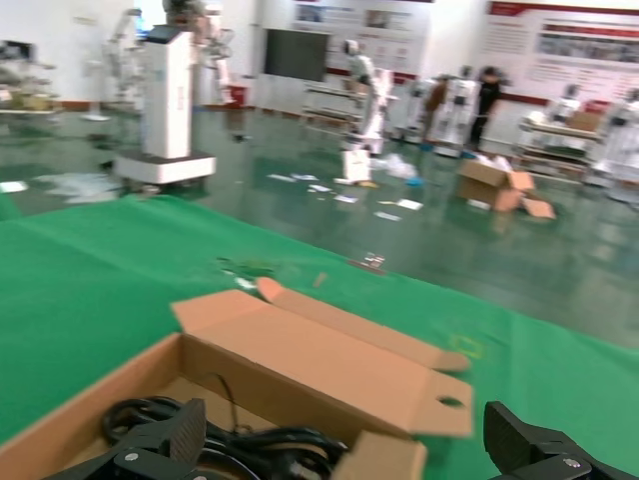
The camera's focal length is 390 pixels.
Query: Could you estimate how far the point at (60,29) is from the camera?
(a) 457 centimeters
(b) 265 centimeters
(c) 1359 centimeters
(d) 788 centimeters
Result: (a) 457 centimeters
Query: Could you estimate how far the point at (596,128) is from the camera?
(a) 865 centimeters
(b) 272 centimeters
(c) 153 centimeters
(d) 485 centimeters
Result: (d) 485 centimeters
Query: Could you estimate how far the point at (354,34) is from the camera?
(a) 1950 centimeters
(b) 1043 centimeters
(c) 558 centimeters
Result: (c) 558 centimeters
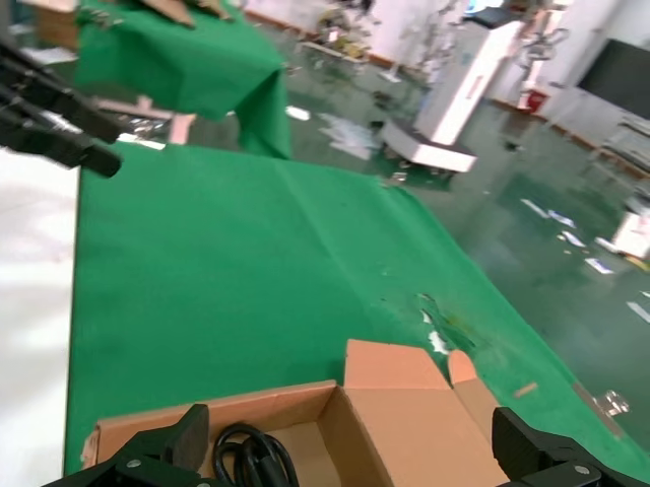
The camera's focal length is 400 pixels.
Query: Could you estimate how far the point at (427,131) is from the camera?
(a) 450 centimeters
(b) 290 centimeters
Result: (b) 290 centimeters
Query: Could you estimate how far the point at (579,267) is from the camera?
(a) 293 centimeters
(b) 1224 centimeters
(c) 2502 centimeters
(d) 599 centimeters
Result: (a) 293 centimeters
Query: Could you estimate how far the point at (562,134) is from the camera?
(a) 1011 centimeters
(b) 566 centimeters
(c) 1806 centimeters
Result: (b) 566 centimeters
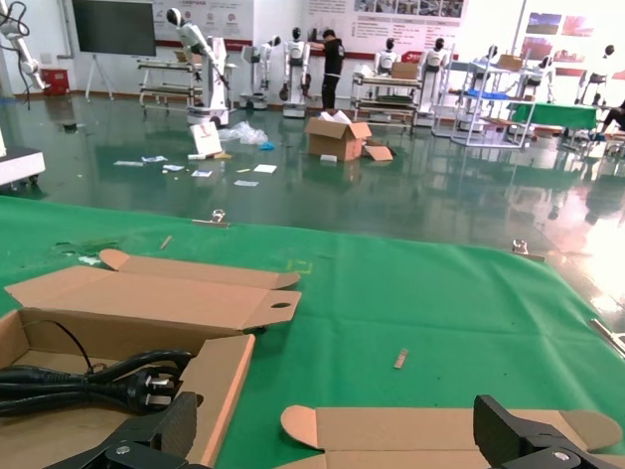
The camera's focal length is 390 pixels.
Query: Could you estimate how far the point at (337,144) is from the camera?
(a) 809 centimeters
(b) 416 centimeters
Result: (b) 416 centimeters
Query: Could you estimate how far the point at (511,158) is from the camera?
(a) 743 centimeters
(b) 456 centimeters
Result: (b) 456 centimeters
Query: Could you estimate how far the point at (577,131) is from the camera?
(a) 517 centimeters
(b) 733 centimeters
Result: (a) 517 centimeters
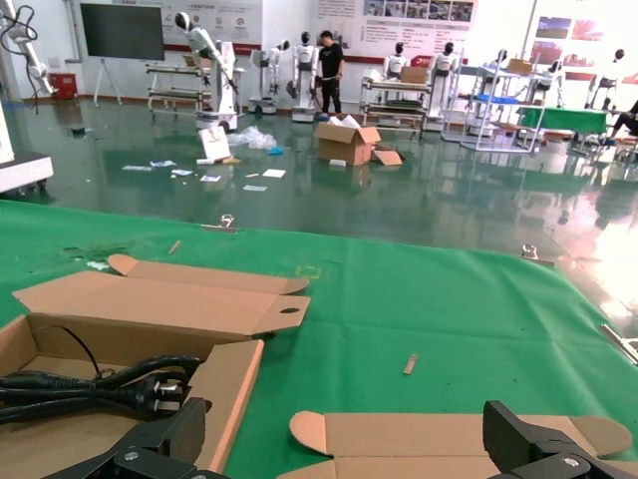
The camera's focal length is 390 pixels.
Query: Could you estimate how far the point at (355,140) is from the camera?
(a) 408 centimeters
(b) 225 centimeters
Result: (a) 408 centimeters
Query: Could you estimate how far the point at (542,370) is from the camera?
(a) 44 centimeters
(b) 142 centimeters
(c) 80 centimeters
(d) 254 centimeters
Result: (a) 44 centimeters
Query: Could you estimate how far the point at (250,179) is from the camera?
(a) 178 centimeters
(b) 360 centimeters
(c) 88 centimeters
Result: (b) 360 centimeters
